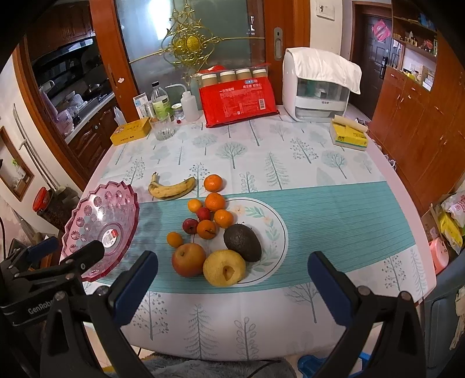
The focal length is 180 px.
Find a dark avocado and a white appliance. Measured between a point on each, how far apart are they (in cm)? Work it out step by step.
Dark avocado: at (239, 238), depth ~ 31.6 cm
White appliance: at (318, 80), depth ~ 44.8 cm
Difference in the image plane ~ 54.6 cm
Depth difference = 44.8 - 31.6 = 13.2 cm
Straight-line distance = sqrt(difference in the image plane**2 + depth difference**2) = sqrt(54.6**2 + 13.2**2) = 56.2 cm
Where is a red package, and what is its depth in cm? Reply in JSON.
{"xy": [238, 100], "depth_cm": 57.3}
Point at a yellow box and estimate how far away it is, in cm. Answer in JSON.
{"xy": [134, 130], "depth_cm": 62.4}
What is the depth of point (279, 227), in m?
0.374
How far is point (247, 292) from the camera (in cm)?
29.9
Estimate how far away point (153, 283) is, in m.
0.315
